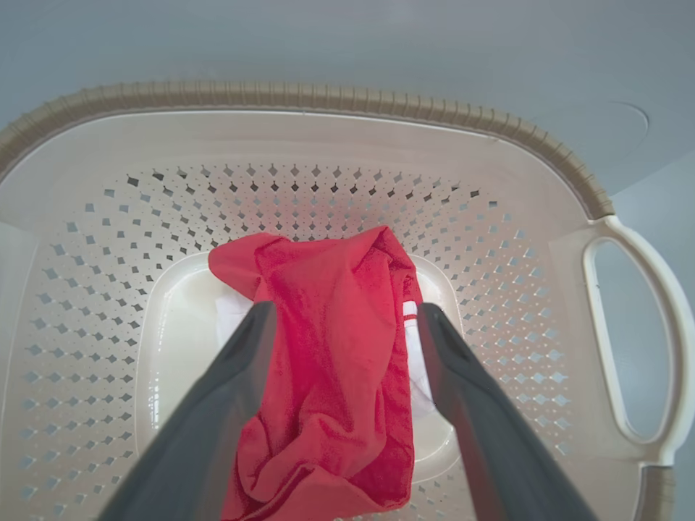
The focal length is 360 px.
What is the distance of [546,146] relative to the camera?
15.7 centimetres

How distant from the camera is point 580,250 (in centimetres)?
15.3

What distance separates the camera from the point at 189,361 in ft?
0.71

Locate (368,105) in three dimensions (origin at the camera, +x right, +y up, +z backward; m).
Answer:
(0.010, 0.068, -0.157)

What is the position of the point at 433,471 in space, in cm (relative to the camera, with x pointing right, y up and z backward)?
(4.9, -12.1, -19.5)

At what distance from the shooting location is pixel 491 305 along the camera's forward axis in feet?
0.64

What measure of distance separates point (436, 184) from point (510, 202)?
0.04 meters

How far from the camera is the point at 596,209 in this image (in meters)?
0.15

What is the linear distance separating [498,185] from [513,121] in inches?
1.24

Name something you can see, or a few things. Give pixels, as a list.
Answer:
- basket (281, 96)
- clothes (332, 376)

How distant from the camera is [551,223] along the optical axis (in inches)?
6.46

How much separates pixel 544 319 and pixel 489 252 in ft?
0.15

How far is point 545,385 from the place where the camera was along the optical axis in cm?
16.0

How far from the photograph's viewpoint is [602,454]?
13.2 cm

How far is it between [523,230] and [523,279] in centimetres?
2.5
